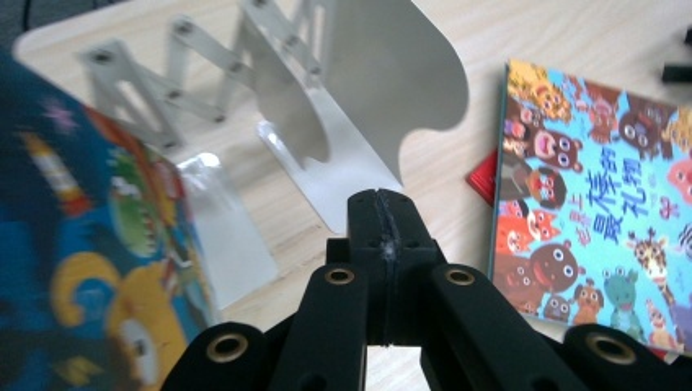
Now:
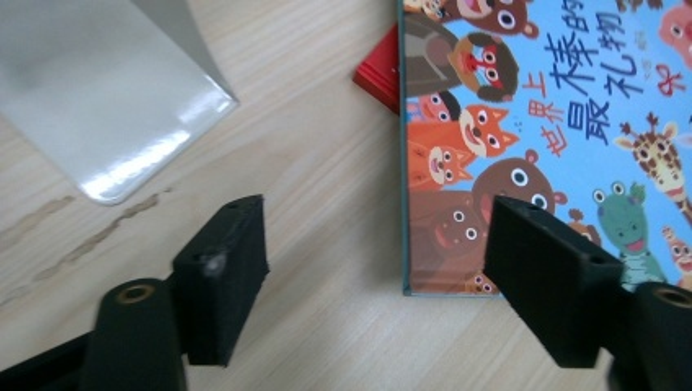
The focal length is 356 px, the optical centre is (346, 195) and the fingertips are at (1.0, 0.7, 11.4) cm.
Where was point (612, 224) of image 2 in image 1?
[613, 291]
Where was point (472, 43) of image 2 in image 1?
[540, 172]
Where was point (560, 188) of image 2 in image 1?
[583, 264]
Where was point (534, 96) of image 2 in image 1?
[574, 209]
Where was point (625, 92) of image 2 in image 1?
[636, 212]
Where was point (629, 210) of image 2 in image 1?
[625, 285]
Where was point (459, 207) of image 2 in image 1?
[521, 265]
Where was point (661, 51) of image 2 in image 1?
[667, 189]
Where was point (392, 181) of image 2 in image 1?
[482, 244]
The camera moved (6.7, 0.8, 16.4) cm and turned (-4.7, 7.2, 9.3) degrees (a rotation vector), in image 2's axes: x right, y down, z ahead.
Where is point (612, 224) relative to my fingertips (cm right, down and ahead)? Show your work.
Match in image 1: (613, 291)
Lens distortion: small
Without the rotation = (613, 291) rotated by (4.7, -7.2, -9.3) degrees = (554, 217)
Disparity in x = 554 - 612 = -58 px
Pixels from centre = 554 - 346 = 208 px
Depth = (focal length · move right - pixels from centre · move ahead) / disparity = (356 · 6.7 - 208 · 16.4) / (-58) = (2385.2 - 3411.2) / (-58) = -1026 / (-58) = 17.7 cm
Right of the camera ≈ 13.5 cm
Down from the camera ≈ 1.4 cm
Offset = (right, down, depth) - fingertips = (13.5, 1.4, 17.7) - (1.0, 0.7, 11.4) = (12.5, 0.7, 6.3) cm
Between the fingers? no
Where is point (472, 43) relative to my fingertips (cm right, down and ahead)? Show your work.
Match in image 1: (540, 172)
Lens distortion: small
Without the rotation = (540, 172) rotated by (4.7, -7.2, -9.3) degrees = (479, 118)
Disparity in y = 118 - 43 = 75 px
Pixels from centre = 118 - 195 = -77 px
Depth = (focal length · move down - pixels from centre · move ahead) / disparity = (356 · 0.8 - (-77) · 16.4) / 75 = (284.8 - (-1262.8)) / 75 = 1547.6 / 75 = 20.6 cm
Right of the camera ≈ 7.3 cm
Down from the camera ≈ -8.9 cm
Offset = (right, down, depth) - fingertips = (7.3, -8.9, 20.6) - (1.0, 0.7, 11.4) = (6.3, -9.6, 9.2) cm
Between the fingers? no
